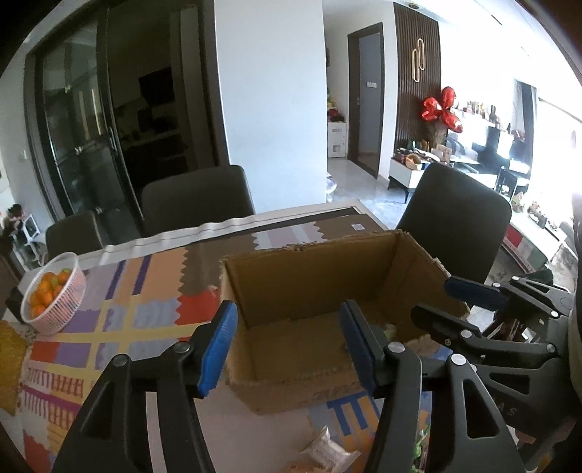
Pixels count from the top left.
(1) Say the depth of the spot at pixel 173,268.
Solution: approximately 45.2 centimeters
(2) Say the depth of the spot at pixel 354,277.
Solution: approximately 29.9 centimeters
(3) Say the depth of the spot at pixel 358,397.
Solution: approximately 23.7 centimeters
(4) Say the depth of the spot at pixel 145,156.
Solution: approximately 254.1 centimeters
